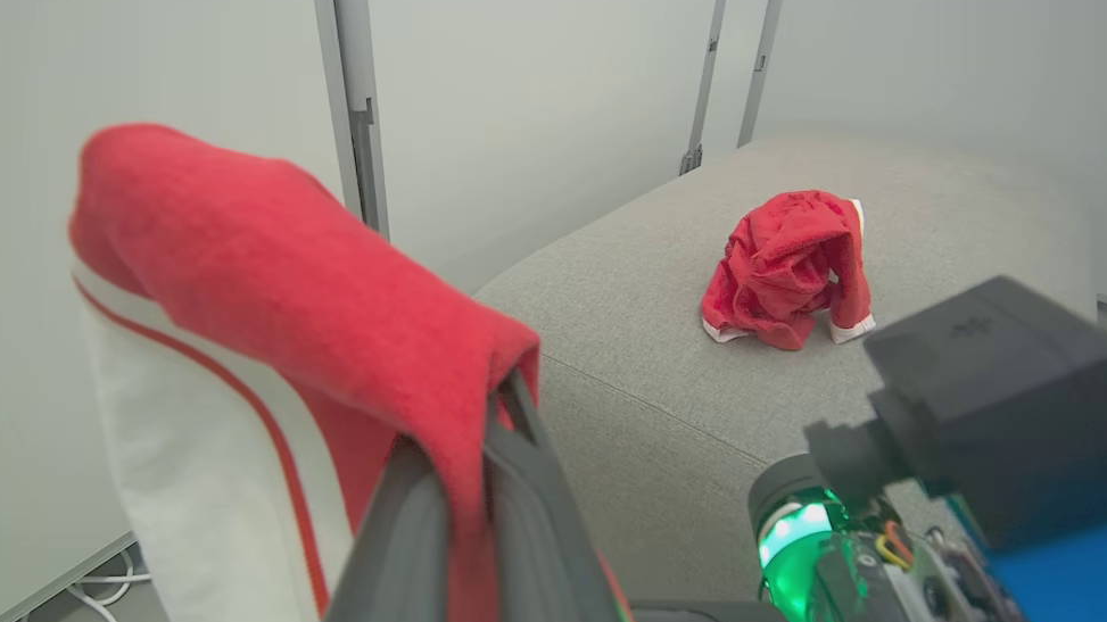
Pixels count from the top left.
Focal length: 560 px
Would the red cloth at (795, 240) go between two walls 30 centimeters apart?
yes
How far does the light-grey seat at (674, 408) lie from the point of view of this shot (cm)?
It's 44.9 centimeters away.
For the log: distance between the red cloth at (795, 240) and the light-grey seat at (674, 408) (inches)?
Looks like 6.3 inches.
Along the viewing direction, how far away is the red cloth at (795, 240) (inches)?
It's roughly 16.8 inches from the lens.
